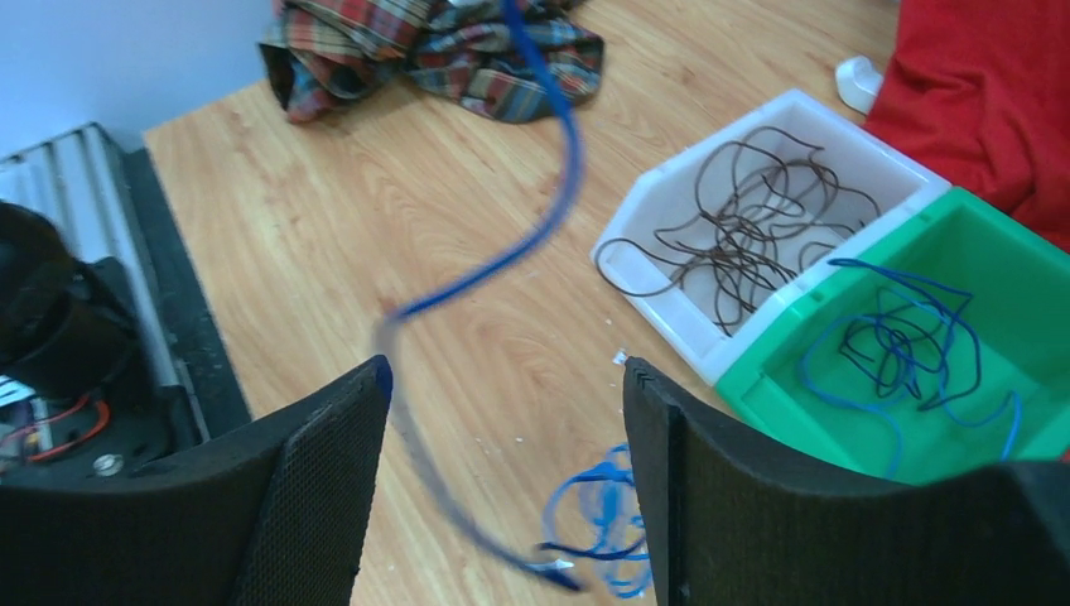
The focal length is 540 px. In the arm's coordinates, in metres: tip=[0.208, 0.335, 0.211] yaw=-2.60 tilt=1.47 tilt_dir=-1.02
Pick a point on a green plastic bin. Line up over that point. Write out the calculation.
Green plastic bin: pixel (960, 245)
Spot straight below the gripper: (545, 528)
Error right in the image ≈ 0.254 m
Error up in the image ≈ 0.143 m
Image right, in the arm's axes = (cos(yaw), sin(yaw)) = (cos(-2.60), sin(-2.60)) = (-0.857, -0.516)
Image up, in the arm's axes = (-sin(yaw), cos(yaw)) = (0.516, -0.857)
Move = error right * image right + error up * image up = 0.254 * (-0.857, -0.516) + 0.143 * (0.516, -0.857) = (-0.144, -0.254) m
Target = tip + move = (0.208, 0.335) + (-0.144, -0.254) = (0.064, 0.081) m
Length of the move = sqrt((-0.144)^2 + (-0.254)^2) = 0.292 m
Lined up before moving (within 0.02 m)? 0.292 >= 0.02, so no
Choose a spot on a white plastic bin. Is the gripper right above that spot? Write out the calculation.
White plastic bin: pixel (875, 169)
Spot straight below the gripper: (545, 528)
Error right in the image ≈ 0.218 m
Error up in the image ≈ 0.197 m
Image right, in the arm's axes = (cos(yaw), sin(yaw)) = (cos(-2.60), sin(-2.60)) = (-0.857, -0.516)
Image up, in the arm's axes = (-sin(yaw), cos(yaw)) = (0.516, -0.857)
Move = error right * image right + error up * image up = 0.218 * (-0.857, -0.516) + 0.197 * (0.516, -0.857) = (-0.085, -0.281) m
Target = tip + move = (0.208, 0.335) + (-0.085, -0.281) = (0.123, 0.054) m
Length of the move = sqrt((-0.085)^2 + (-0.281)^2) = 0.294 m
Lined up (within 0.02 m)? 0.294 >= 0.02, so no
